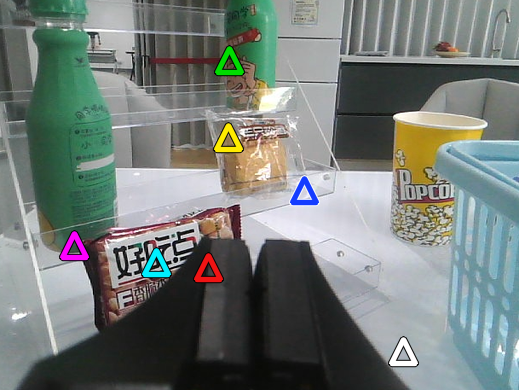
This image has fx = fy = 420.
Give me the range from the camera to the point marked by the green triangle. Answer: About 50.9 centimeters.
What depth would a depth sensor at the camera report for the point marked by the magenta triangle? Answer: About 34.7 centimeters.
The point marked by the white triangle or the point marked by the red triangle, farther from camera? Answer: The point marked by the white triangle.
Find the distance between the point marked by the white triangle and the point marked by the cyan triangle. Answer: About 24.6 centimeters.
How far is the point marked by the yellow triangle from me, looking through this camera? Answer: About 45.8 centimeters.
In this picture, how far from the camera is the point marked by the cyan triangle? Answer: About 34.5 centimeters.
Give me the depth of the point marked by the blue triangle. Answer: About 50.1 centimeters.
